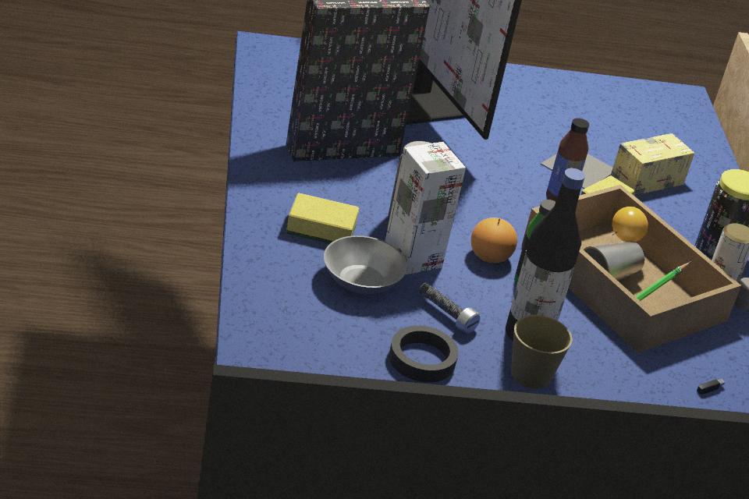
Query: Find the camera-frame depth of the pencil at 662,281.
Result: 2.40 metres
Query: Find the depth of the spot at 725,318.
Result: 2.42 metres
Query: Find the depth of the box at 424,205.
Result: 2.31 metres
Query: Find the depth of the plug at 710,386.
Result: 2.26 metres
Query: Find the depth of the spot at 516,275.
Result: 2.41 metres
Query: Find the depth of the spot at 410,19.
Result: 2.49 metres
